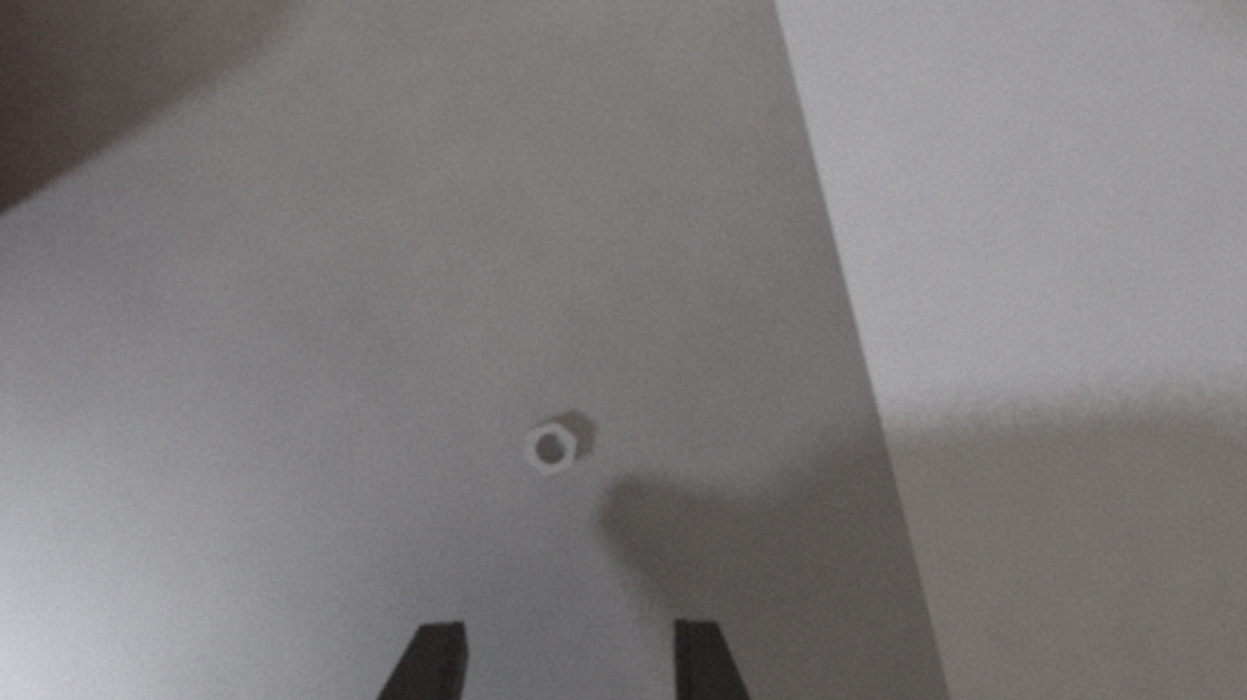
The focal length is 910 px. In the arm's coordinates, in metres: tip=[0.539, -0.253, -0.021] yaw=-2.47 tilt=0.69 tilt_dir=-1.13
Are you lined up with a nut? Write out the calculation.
Nut: pixel (566, 453)
Where the gripper would land if lowered vertically: (547, 589)
Error right in the picture ~ 0.003 m
Error up in the picture ~ 0.028 m
Picture right, in the arm's axes = (cos(yaw), sin(yaw)) = (cos(-2.47), sin(-2.47)) = (-0.783, -0.622)
Picture up, in the arm's axes = (-sin(yaw), cos(yaw)) = (0.622, -0.783)
Move = error right * picture right + error up * picture up = 0.003 * (-0.783, -0.622) + 0.028 * (0.622, -0.783) = (0.015, -0.024) m
New position = tip + move = (0.539, -0.253) + (0.015, -0.024) = (0.554, -0.277) m
Distance to move = sqrt(0.015**2 + (-0.024)**2) = 0.028 m
Lined up (within 0.02 m)? 0.028 >= 0.02, so no
